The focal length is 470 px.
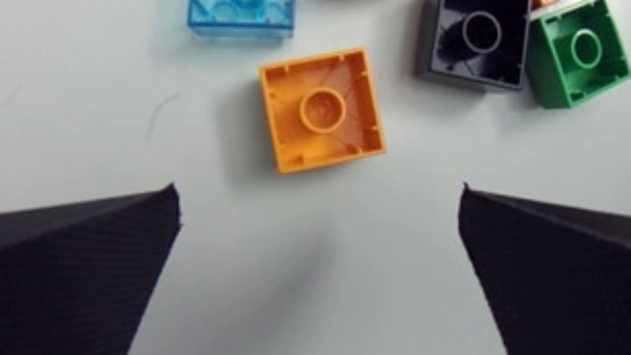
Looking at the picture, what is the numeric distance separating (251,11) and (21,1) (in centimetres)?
9.6

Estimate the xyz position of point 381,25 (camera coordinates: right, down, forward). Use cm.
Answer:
(2.2, -5.1, 15.0)

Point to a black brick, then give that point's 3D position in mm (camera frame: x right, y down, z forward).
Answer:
(477, 31), at (53, -46, 139)

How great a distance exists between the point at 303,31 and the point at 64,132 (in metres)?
0.09

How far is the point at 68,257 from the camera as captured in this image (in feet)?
0.21

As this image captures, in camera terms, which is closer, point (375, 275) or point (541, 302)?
point (541, 302)

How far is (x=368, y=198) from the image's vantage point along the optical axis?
0.519 ft

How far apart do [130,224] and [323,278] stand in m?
0.09

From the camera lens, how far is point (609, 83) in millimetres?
136

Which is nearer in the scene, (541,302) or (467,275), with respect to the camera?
(541,302)

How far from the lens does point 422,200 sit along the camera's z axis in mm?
159

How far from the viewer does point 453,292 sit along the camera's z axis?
16.4 cm

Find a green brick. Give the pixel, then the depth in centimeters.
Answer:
(580, 54), 14.1 centimeters

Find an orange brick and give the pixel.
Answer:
[321,109]

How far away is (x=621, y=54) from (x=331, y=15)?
104mm

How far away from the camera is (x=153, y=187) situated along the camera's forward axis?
0.15 metres

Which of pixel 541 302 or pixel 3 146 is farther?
pixel 3 146

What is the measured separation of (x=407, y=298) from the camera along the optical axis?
16.4cm

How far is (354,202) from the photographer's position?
15.8 cm

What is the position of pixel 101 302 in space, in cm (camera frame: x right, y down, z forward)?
(-3.8, 2.4, 7.6)
